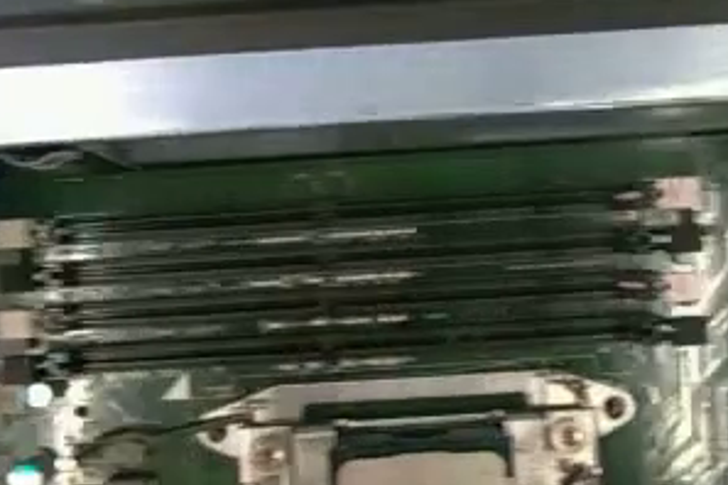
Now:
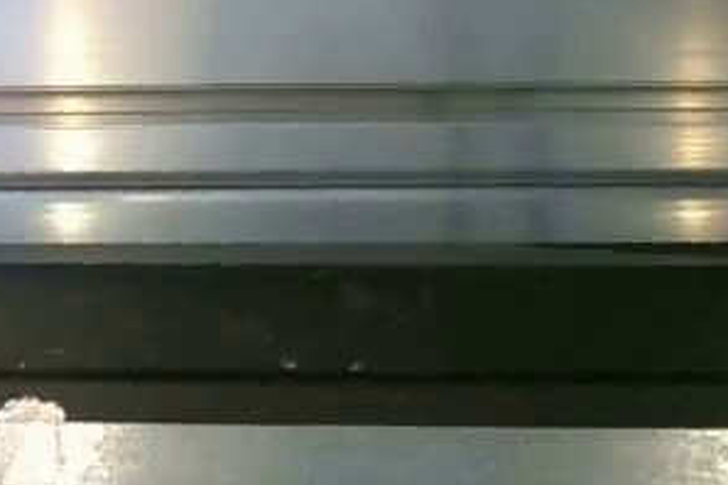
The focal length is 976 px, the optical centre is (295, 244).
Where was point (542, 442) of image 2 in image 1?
[318, 61]
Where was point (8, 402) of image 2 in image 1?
out of view
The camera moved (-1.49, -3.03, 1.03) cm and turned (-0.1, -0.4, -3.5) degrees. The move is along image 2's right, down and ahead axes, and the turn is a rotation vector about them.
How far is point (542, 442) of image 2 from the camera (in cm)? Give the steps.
Same point in image 1: (318, 61)
Lens distortion: small
Without the rotation = (318, 61) rotated by (0.1, 0.4, 3.5) degrees = (336, 61)
Disparity in y = 61 - 442 = -381 px
Pixels from centre = 61 - 244 = -183 px
Depth = (focal length * move down - pixels from centre * move ahead) / disparity = (976 * (-3.03) - (-183) * 1.03) / (-381) = (-2957.28 - (-188.49)) / (-381) = -2768.79 / (-381) = 7.3 cm
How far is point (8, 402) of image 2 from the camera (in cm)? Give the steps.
Same point in image 1: out of view, so can't triangulate
Depth: about 7.4 cm
